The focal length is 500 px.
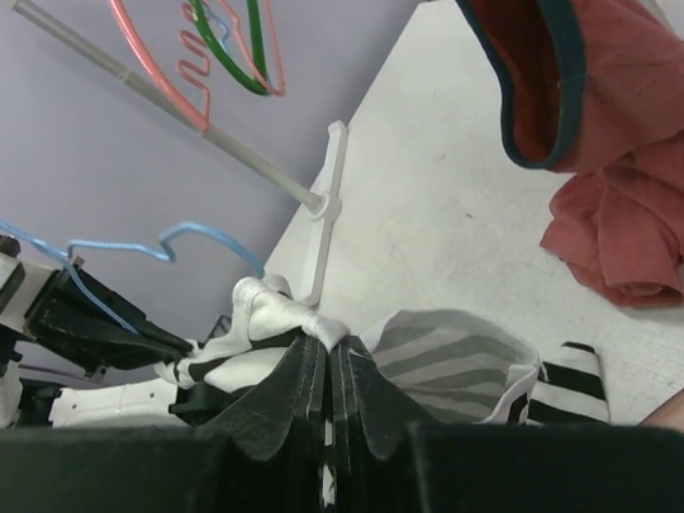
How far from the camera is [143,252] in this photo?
0.86 metres

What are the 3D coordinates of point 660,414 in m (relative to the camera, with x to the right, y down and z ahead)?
(0.191, 0.095, 0.297)

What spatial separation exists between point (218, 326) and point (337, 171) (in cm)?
37.8

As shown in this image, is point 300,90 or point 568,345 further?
point 300,90

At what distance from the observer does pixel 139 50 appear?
1.495 feet

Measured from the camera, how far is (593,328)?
1.488 feet

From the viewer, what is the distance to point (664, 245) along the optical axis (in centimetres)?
37.6

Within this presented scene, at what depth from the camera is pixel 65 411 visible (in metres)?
0.67

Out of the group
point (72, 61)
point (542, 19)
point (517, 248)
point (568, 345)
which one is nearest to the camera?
point (542, 19)

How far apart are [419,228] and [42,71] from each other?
1.872 feet

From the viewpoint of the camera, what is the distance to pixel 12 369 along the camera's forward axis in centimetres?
53.9

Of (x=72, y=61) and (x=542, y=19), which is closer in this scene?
(x=542, y=19)

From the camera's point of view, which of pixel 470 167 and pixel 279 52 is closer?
pixel 470 167

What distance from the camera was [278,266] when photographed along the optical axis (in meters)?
0.91

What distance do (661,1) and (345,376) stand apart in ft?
2.06

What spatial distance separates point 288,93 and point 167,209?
11.73 inches

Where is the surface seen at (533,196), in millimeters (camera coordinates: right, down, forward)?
(216, -67, 566)

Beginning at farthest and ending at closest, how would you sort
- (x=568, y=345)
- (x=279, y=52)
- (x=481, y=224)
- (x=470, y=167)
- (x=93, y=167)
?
(x=279, y=52), (x=93, y=167), (x=470, y=167), (x=481, y=224), (x=568, y=345)

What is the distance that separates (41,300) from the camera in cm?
40.1

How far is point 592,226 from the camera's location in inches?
17.77

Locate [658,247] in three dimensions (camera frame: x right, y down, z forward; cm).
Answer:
(23.9, -0.7, 37.9)

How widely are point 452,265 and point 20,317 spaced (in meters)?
0.45

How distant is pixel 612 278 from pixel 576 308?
80mm
